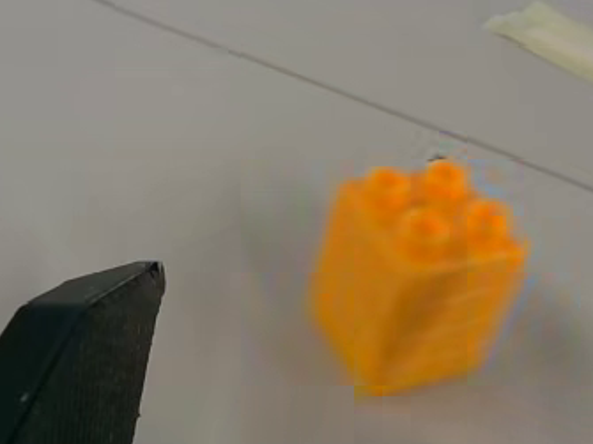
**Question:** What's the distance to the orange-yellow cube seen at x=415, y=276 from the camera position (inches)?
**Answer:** 5.4 in

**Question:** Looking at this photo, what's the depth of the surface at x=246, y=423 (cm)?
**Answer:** 13.8 cm

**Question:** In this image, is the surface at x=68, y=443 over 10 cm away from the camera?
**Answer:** no

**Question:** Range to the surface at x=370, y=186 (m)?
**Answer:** 0.157 m

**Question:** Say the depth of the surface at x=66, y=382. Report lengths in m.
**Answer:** 0.069 m

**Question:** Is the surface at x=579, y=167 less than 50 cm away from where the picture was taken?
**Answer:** yes

